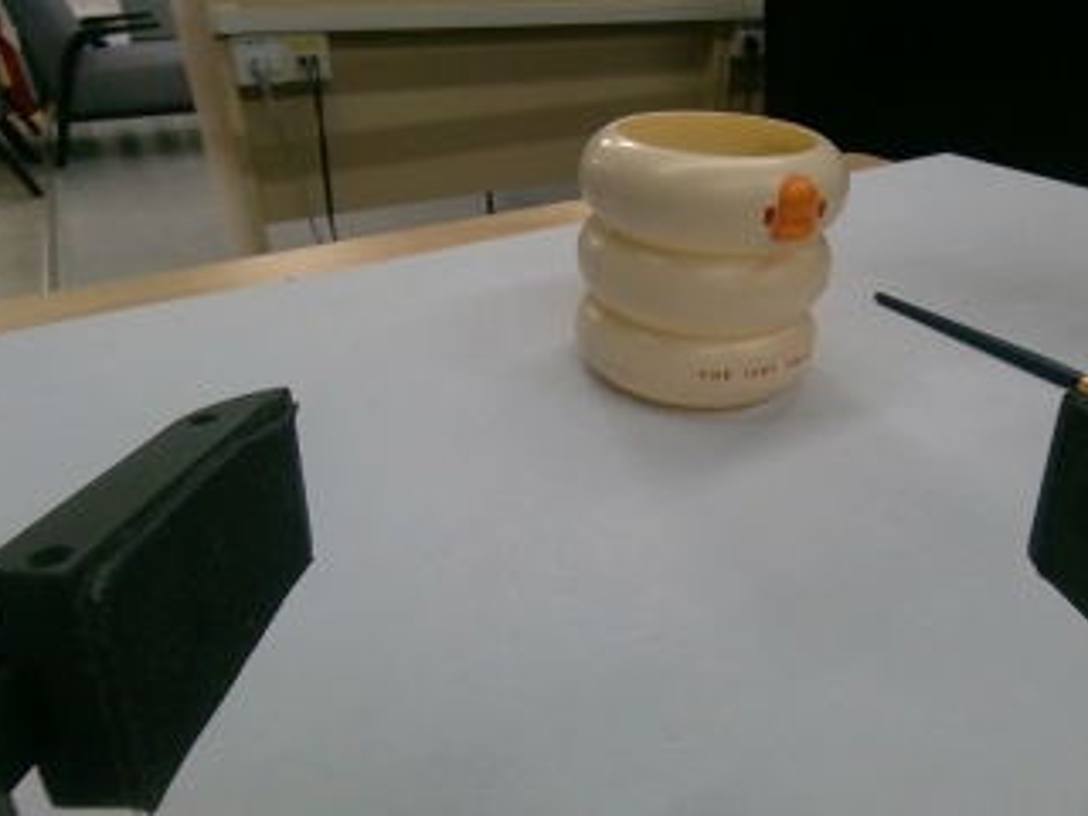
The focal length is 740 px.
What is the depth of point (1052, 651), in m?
0.204
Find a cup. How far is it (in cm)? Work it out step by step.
Pixel: (712, 256)
Edge pixels: (579, 261), (827, 261)
Apparent span = 827 - 579 = 248 px
Physical span ~ 9.6 cm
Depth = focal length * physical span / apparent span = 740 * 9.6 / 248 = 28.6 cm
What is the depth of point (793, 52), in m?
1.497
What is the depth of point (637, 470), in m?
0.267
